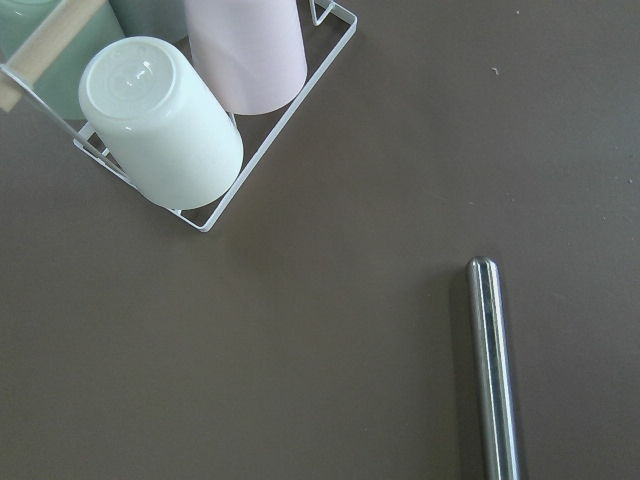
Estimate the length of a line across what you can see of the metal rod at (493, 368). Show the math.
Physical size: about 2.3 cm
Edge pixels: (477, 370), (508, 367)
Apparent size = sqrt((508 - 477)^2 + (370 - 367)^2) = 31 px
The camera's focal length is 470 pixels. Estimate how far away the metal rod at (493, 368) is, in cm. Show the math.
Distance = focal length * physical size / apparent size = 470 * 2.3 / 31 = 34.9 cm
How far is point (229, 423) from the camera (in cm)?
35.1
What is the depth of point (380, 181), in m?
0.388
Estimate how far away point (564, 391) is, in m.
0.361
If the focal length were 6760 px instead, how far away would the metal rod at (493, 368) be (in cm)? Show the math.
Distance = focal length * physical size / apparent size = 6760 * 2.3 / 31 = 501.5 cm
